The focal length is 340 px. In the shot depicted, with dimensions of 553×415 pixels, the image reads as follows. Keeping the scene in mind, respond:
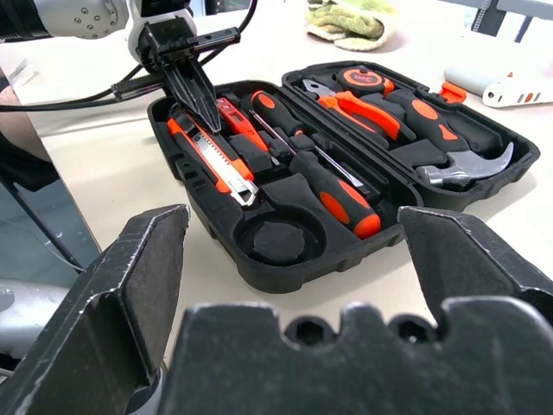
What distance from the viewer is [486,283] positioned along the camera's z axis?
2.51 inches

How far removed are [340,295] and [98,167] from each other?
0.235 metres

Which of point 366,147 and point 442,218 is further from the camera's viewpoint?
point 366,147

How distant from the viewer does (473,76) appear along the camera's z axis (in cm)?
43.3

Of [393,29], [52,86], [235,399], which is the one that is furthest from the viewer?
[393,29]

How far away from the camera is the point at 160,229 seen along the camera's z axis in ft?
0.258

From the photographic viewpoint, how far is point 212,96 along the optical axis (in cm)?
30.9

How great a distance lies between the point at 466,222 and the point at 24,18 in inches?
14.89

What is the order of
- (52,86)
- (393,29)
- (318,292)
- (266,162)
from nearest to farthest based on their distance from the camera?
(318,292)
(266,162)
(52,86)
(393,29)

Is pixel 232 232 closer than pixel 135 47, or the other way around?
pixel 232 232

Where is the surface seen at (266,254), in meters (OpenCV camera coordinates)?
(-0.005, 0.031, 0.214)

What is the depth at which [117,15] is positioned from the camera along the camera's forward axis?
311 millimetres

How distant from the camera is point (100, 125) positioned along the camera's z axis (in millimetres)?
349

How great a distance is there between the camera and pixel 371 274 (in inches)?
8.72

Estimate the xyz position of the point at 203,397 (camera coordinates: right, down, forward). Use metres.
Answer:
(-0.008, 0.023, 0.040)

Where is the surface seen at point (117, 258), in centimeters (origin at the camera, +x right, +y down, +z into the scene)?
(-3.0, 1.0, 6.5)

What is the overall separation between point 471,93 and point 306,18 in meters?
0.316

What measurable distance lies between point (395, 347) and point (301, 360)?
0.51 inches

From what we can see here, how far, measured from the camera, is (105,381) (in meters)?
0.061

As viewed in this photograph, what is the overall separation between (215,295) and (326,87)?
270 millimetres

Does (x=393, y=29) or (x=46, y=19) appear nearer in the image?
(x=46, y=19)

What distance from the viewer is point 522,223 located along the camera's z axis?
0.844 feet

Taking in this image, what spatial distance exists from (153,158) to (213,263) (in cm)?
13.6
